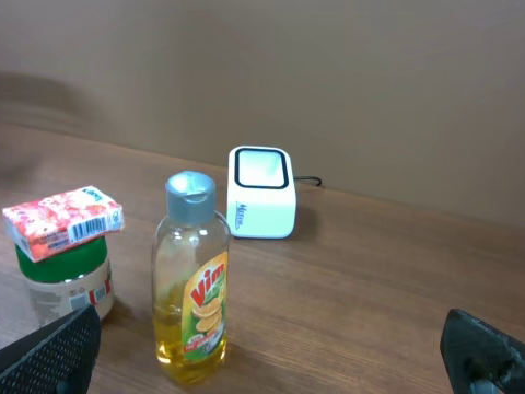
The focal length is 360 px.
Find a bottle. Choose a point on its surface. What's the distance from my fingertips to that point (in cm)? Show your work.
Where the fingertips would meet: at (270, 326), depth ≈ 9.5 cm
Bottle: at (193, 234), depth ≈ 22.9 cm
Forward = object depth - fingertip depth = 22.9 - 9.5 = 13.4 cm
Right of the fingertips ≈ -5.0 cm
Down from the fingertips ≈ -1.0 cm
Straight-line distance = sqrt(forward^2 + right^2 + down^2) = sqrt(13.4^2 + (-5.0)^2 + (-1.0)^2) = 14.3 cm
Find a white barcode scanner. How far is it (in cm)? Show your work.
Location: (260, 213)
Edges: (228, 192), (294, 192)
Size in the image = 294 - 228 = 66 px
Real size ≈ 8.7 cm
Depth = focal length * real size / size in the image = 360 * 8.7 / 66 = 47.5 cm
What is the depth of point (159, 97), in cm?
67.2
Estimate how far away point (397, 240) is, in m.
0.50
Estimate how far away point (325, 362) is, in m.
0.31
